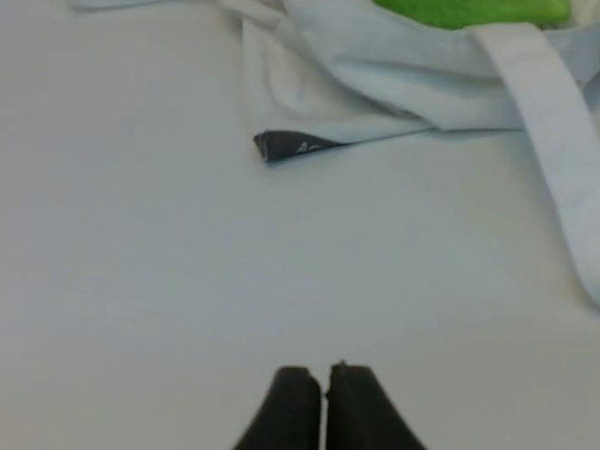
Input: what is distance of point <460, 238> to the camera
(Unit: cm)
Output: Roughly 34.4 cm.
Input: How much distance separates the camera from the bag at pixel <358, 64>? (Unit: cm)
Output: Roughly 37.5 cm.
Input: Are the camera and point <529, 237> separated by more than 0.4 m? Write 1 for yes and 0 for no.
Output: 0
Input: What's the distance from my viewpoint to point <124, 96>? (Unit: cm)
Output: Roughly 42.8 cm.
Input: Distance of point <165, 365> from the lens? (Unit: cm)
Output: Roughly 29.0 cm.
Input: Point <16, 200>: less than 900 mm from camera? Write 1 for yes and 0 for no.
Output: 1
